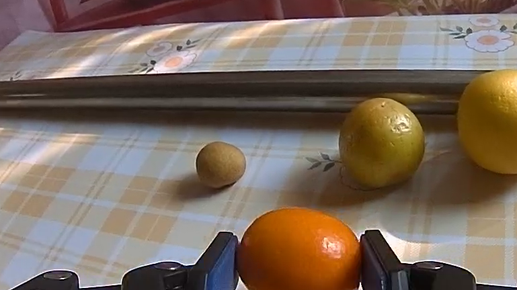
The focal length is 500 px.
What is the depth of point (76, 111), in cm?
40.4
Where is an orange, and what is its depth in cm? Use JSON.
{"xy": [300, 262], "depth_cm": 12.6}
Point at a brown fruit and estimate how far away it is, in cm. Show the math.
Position in the image: (220, 165)
Opposite edges: (195, 165), (247, 165)
Size in the image = 247 - 195 = 52 px
Actual size ≈ 3.0 cm
Depth = focal length × actual size / size in the image = 500 × 3.0 / 52 = 28.8 cm
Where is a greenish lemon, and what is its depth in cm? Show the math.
Position in the image: (381, 143)
Opposite edges: (381, 97), (381, 188)
Size in the image = 188 - 97 = 91 px
Actual size ≈ 4.8 cm
Depth = focal length × actual size / size in the image = 500 × 4.8 / 91 = 26.4 cm
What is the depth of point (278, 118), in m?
0.340
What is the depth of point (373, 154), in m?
0.255
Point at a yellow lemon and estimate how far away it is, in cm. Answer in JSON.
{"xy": [514, 121], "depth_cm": 23.2}
